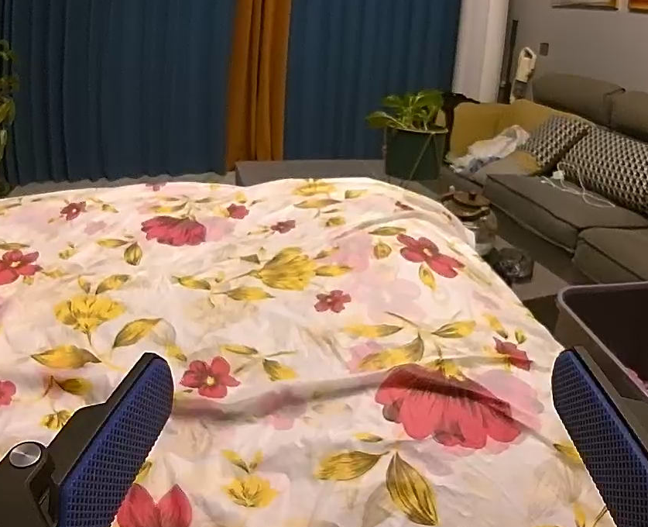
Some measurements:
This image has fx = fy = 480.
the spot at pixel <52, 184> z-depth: 280.8 cm
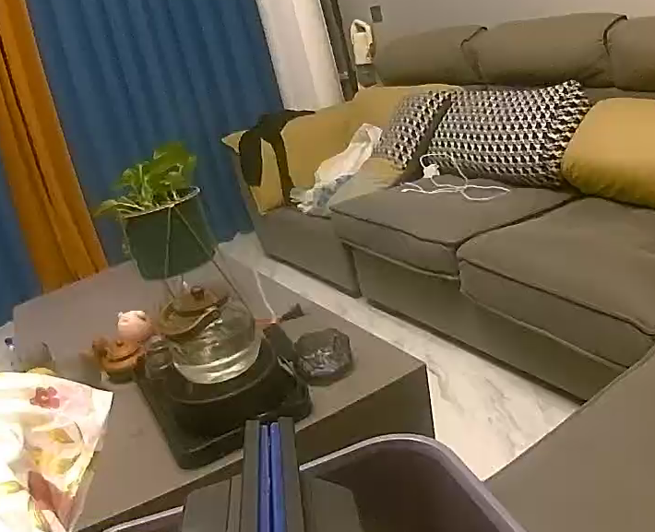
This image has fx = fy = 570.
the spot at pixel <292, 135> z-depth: 260.5 cm
